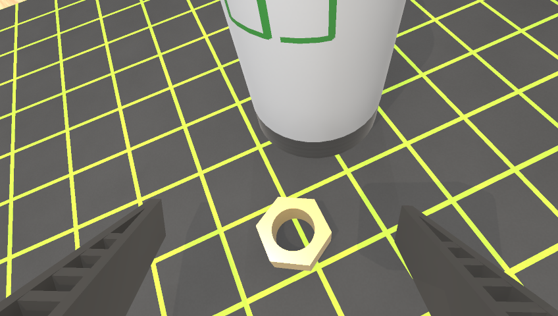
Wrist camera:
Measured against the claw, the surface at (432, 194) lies right.
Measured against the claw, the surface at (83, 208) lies left.
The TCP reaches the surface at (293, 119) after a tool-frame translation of 5 mm to the right, 34 mm up and 20 mm forward.
